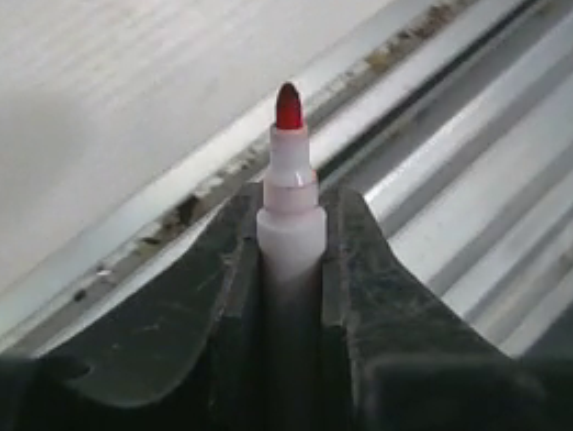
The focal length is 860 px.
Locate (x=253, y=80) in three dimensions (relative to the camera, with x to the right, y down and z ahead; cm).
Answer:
(-0.8, -3.5, 22.0)

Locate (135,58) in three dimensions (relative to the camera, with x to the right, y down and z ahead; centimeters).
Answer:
(-3.6, -3.7, 20.2)

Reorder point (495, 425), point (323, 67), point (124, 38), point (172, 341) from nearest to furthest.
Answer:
point (495, 425) → point (172, 341) → point (124, 38) → point (323, 67)

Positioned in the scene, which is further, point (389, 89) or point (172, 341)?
point (389, 89)

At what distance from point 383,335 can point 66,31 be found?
0.134m

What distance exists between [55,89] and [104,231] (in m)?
0.037

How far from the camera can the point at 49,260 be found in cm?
20.5

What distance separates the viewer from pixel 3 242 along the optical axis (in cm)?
19.7

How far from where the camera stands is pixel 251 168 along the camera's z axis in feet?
0.758

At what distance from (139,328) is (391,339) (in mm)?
25

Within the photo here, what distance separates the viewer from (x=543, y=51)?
27.1 cm

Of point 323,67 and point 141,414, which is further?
point 323,67

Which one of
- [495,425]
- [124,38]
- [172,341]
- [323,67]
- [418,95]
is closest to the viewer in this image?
[495,425]

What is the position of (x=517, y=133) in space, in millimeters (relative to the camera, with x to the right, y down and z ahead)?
(74, -27, 272)

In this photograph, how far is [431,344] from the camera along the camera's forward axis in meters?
0.082

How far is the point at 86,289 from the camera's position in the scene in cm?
21.2

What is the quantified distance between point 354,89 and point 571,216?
0.101 meters

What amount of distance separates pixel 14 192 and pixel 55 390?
0.534 ft

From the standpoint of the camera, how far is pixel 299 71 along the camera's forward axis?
0.227 meters

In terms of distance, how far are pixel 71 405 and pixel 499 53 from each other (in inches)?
9.59

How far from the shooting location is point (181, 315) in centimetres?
9.2

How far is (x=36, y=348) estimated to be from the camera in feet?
0.690
